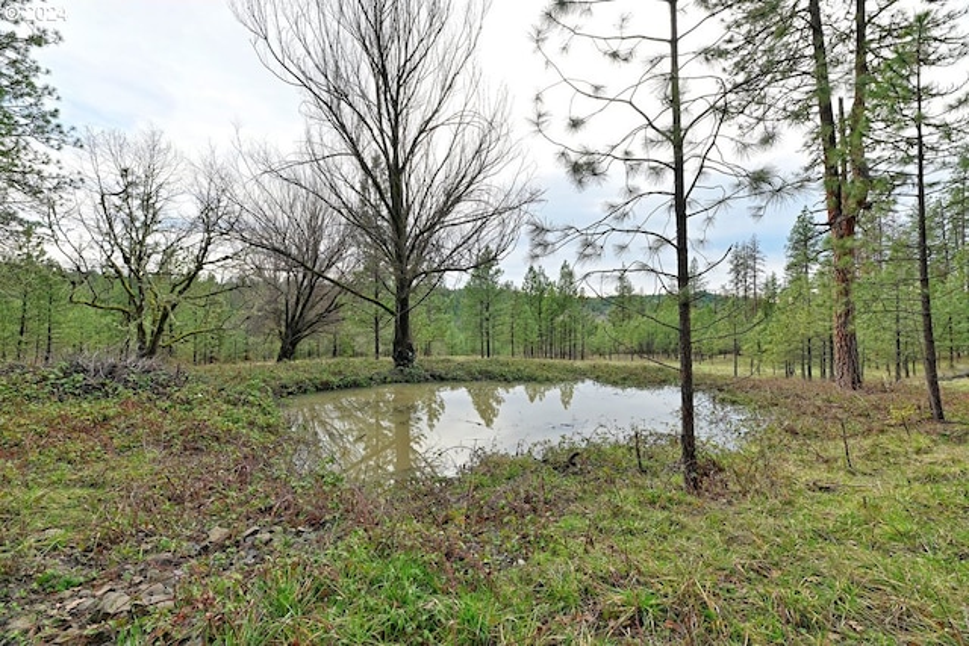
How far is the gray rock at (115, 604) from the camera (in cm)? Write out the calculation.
Opposite edges: (99, 603), (130, 603)
Physical span: about 15.2 cm
Span in pixels = 130 - 99 = 31 px
Focal length: about 410 px
Depth = focal length * physical span / span in pixels = 410 * 15.2 / 31 = 201.0 cm
